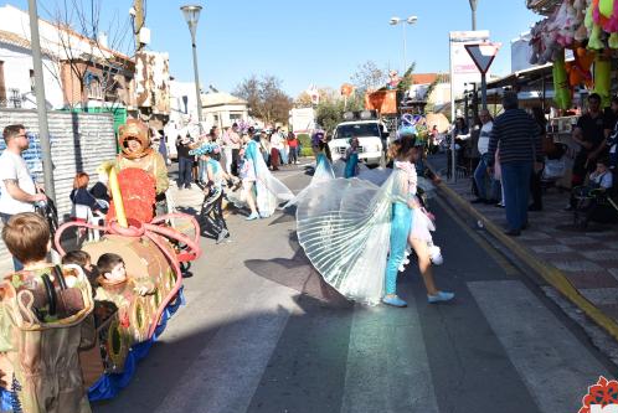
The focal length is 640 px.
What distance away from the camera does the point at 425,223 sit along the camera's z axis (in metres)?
5.97

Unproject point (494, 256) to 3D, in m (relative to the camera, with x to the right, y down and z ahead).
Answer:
(2.37, 0.64, 8.21)

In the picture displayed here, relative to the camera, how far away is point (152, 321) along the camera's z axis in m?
4.89

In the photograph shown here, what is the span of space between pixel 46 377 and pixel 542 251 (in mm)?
6531

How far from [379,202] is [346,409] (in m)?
2.37

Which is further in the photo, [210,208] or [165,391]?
[210,208]

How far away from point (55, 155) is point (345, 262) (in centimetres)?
785

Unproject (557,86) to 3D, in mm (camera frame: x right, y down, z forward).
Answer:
(4203, -2032, 10911)

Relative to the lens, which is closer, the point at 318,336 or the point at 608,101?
the point at 318,336

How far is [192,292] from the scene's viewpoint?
23.2 feet

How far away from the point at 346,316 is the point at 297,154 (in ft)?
102

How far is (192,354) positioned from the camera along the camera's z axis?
499 cm

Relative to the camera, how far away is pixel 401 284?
6835 millimetres

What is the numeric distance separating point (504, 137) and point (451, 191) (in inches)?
264

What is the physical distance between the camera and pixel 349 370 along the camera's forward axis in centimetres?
448

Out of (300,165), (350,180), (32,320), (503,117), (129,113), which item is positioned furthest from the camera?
(300,165)

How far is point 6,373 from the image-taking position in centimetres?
375

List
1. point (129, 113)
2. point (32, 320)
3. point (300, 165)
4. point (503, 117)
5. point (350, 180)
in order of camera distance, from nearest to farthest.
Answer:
1. point (32, 320)
2. point (350, 180)
3. point (503, 117)
4. point (129, 113)
5. point (300, 165)

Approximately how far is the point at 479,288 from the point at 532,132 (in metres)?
3.35

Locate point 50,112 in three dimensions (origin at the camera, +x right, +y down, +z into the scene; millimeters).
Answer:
(-4732, -1724, 11709)

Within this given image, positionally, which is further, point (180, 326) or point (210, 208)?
point (210, 208)

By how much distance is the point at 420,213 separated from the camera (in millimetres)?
5959

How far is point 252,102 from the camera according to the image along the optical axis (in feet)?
211
